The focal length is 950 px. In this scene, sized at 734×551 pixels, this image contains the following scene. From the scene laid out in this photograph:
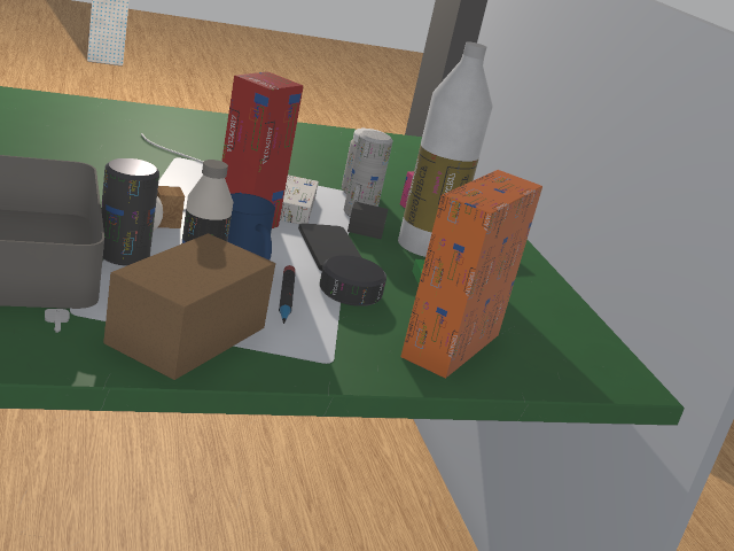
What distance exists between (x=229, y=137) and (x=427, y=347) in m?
0.44

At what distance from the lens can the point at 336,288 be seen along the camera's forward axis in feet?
3.97

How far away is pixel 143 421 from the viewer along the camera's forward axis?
1923 mm

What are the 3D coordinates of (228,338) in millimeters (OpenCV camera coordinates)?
(-153, 69, 1050)

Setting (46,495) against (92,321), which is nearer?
(92,321)

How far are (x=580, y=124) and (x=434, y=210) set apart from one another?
322 mm

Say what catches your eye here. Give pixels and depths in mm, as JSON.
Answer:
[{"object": "key", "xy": [56, 317], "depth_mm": 1042}, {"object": "box", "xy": [469, 270], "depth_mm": 1047}, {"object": "block", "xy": [367, 219], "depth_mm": 1429}, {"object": "marker", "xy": [287, 292], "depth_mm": 1181}]

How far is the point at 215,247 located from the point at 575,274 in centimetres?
66.4

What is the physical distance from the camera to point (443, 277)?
106.6 cm

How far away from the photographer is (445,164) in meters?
1.36

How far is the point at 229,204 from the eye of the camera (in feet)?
3.79

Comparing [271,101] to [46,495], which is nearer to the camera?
[271,101]

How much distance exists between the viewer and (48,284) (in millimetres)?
1048

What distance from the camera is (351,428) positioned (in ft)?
6.74

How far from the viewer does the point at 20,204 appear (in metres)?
1.26

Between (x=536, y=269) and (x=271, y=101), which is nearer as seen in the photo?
(x=271, y=101)

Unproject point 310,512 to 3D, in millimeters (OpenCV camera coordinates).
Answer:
(-106, 444, 1776)

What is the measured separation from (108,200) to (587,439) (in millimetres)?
791
